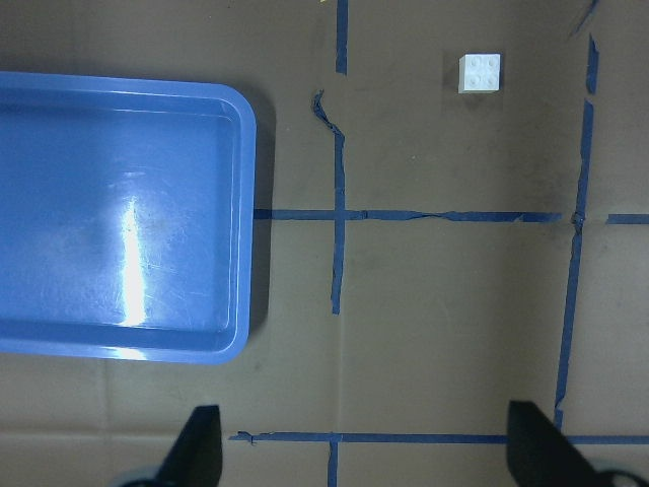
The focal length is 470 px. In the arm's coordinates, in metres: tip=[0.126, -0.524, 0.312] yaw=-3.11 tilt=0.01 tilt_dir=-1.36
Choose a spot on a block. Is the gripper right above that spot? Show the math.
Block: pixel (479, 68)
Spot straight below the gripper: (340, 270)
Error right in the image ≈ 0.128 m
Error up in the image ≈ 0.186 m
Image right, in the arm's axes = (cos(yaw), sin(yaw)) = (cos(-3.11), sin(-3.11)) = (-1.000, -0.032)
Image up, in the arm's axes = (-sin(yaw), cos(yaw)) = (0.032, -1.000)
Move = error right × image right + error up × image up = 0.128 × (-1.000, -0.032) + 0.186 × (0.032, -1.000) = (-0.122, -0.190) m
New position = tip + move = (0.126, -0.524) + (-0.122, -0.190) = (0.004, -0.714) m
Distance to move = √((-0.122)² + (-0.190)²) = 0.226 m
Lined up (within 0.02 m)? 0.226 ≥ 0.02, so no
